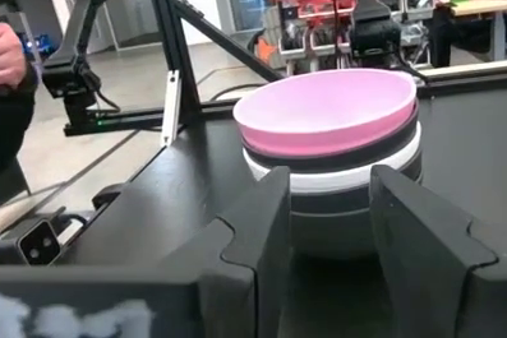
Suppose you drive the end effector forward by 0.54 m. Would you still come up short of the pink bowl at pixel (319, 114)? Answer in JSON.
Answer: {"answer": false}
